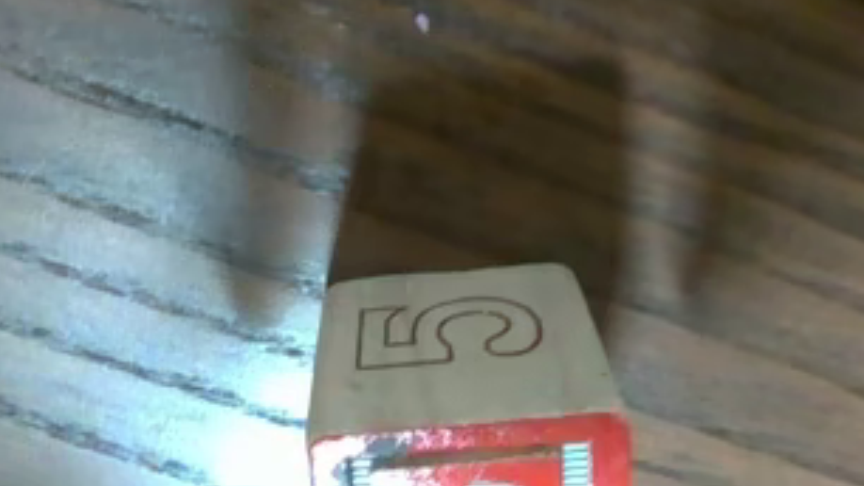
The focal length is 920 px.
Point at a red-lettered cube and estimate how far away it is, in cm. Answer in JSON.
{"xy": [470, 433], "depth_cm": 8.4}
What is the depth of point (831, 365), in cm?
11.8
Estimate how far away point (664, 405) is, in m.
0.120
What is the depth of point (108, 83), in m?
0.099
